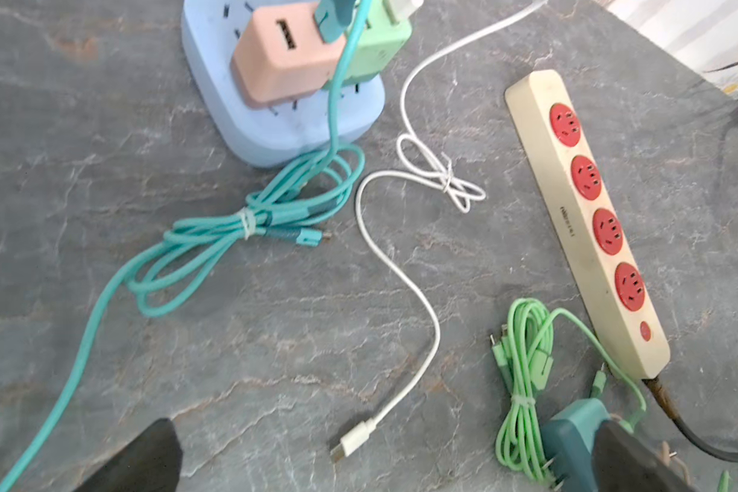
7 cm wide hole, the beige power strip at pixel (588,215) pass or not Yes.
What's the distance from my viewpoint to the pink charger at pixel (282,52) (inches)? 6.5
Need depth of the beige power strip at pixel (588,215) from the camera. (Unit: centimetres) 32.3
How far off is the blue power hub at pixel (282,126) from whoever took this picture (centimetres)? 20.5
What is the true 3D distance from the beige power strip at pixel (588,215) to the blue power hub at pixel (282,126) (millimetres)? 247
